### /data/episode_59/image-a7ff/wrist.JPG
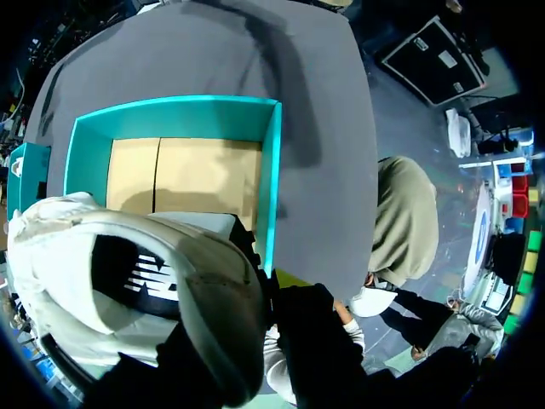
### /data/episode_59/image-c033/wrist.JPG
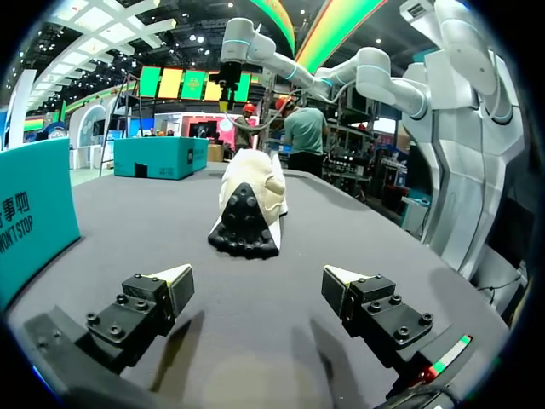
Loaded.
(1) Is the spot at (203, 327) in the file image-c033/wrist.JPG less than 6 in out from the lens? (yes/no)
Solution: yes
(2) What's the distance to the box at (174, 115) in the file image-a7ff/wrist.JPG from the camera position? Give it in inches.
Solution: It's about 9.0 in away.
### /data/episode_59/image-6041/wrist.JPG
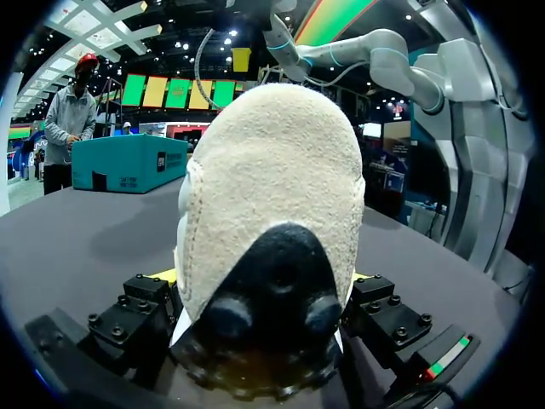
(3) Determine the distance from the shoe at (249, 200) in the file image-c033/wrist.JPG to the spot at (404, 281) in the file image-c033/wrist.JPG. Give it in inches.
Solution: Somewhere around 8.8 in.
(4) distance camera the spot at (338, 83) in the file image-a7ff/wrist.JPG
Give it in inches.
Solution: Estimated at 14.3 in.
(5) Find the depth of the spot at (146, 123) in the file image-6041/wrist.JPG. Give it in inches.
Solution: Estimated at 159.5 in.
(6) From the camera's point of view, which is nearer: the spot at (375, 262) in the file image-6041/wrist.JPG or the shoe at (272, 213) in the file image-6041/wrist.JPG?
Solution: It looks like the shoe at (272, 213) in the file image-6041/wrist.JPG is nearer.
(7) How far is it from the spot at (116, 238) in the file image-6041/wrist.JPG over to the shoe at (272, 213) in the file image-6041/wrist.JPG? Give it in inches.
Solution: About 8.4 in.
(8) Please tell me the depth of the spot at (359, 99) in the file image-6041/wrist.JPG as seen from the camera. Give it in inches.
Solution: 86.7 in, roughly.
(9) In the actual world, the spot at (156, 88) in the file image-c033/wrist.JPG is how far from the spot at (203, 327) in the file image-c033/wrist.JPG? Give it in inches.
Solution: About 254.6 in, straight-line.
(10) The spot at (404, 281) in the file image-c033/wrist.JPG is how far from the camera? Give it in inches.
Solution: Roughly 6.6 in from the viewpoint.
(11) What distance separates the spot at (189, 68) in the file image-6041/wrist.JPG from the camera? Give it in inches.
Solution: It's about 150.6 in away.
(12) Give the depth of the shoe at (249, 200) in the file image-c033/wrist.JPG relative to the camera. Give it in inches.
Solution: That's 7.2 in.
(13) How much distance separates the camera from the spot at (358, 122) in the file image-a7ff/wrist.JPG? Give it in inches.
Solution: Approximately 14.7 in.
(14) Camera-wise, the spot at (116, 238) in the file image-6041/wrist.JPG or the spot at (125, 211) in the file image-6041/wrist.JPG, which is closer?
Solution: The spot at (116, 238) in the file image-6041/wrist.JPG is closest.
